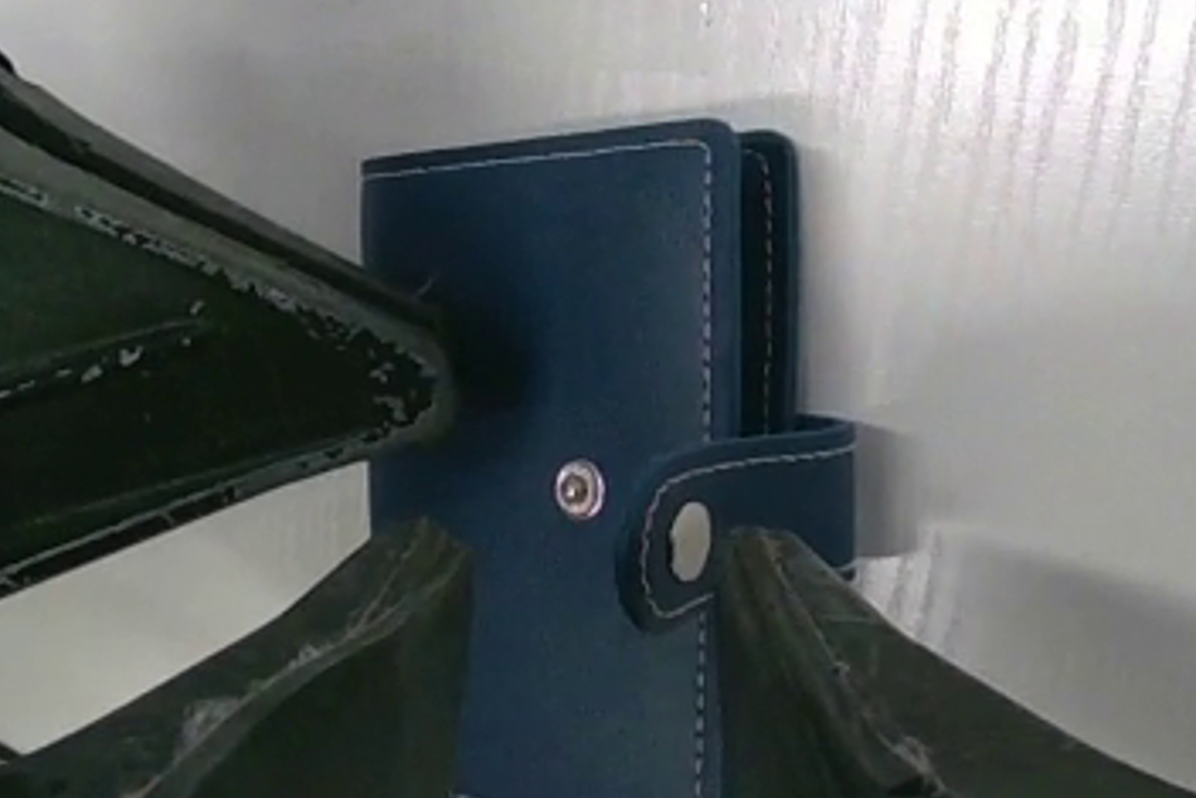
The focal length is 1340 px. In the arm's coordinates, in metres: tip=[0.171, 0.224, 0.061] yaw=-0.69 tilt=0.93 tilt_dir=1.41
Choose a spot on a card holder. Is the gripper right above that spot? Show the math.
Card holder: pixel (606, 273)
Going straight down, the gripper lands at: (661, 526)
Gap right in the picture ≈ -0.022 m
Gap up in the picture ≈ 0.030 m
Picture right, in the arm's axes = (cos(yaw), sin(yaw)) = (cos(-0.69), sin(-0.69)) = (0.771, -0.637)
Picture up, in the arm's axes = (-sin(yaw), cos(yaw)) = (0.637, 0.771)
Move = gap right * picture right + gap up * picture up = -0.022 * (0.771, -0.637) + 0.030 * (0.637, 0.771) = (0.002, 0.037) m
New position = tip + move = (0.171, 0.224) + (0.002, 0.037) = (0.173, 0.261) m
Distance to move = sqrt(0.002^2 + 0.037^2) = 0.037 m
Lined up (within 0.02 m)? 0.037 >= 0.02, so no
